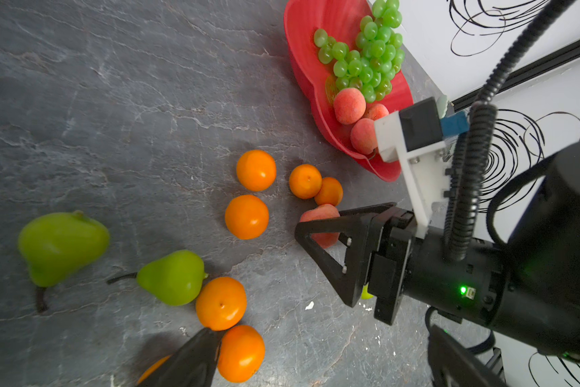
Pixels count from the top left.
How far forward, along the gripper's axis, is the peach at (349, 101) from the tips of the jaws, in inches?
9.5 in

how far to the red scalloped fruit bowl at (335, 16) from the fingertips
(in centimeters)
36.0 cm

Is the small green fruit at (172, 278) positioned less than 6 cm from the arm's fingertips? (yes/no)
No

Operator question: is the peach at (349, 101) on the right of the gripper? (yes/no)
Yes

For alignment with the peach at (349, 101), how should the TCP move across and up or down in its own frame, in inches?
1.3 in to the right, then 2.7 in up

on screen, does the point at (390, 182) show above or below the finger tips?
Above

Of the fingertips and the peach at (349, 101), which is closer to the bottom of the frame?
The fingertips

